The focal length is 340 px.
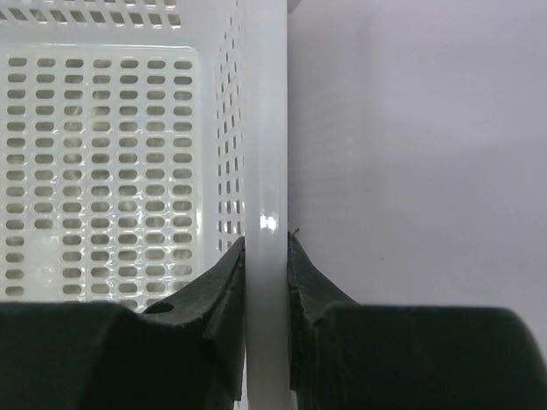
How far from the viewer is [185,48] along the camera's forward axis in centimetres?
23.3

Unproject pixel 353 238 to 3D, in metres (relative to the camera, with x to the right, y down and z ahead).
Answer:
(0.055, 0.023, 0.236)

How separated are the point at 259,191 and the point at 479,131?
0.124 m

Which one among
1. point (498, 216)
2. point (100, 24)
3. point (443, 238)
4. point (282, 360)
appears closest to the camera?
point (282, 360)

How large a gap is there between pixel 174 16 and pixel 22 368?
22.9 cm

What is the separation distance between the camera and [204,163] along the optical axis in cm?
23.1

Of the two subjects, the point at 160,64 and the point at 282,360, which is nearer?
the point at 282,360

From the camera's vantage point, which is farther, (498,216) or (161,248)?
(161,248)

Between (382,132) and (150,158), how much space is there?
5.97 inches

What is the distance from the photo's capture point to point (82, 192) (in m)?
0.225

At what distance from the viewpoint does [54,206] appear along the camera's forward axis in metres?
0.223

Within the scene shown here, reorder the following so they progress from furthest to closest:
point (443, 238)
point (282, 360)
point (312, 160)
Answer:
point (312, 160)
point (443, 238)
point (282, 360)

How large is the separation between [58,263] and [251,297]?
0.574ft

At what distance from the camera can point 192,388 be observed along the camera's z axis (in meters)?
0.063

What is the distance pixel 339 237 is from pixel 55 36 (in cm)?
23.0

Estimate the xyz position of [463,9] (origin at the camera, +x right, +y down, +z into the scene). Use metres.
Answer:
(0.097, -0.100, 0.170)

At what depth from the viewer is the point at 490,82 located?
0.529 feet

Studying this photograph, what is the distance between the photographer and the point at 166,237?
9.11 inches

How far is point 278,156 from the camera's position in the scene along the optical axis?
0.357 ft

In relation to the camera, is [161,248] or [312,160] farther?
[312,160]

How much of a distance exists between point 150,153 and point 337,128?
5.10 inches

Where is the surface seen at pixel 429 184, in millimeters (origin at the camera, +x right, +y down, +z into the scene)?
(86, -11, 187)

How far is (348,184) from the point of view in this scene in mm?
237
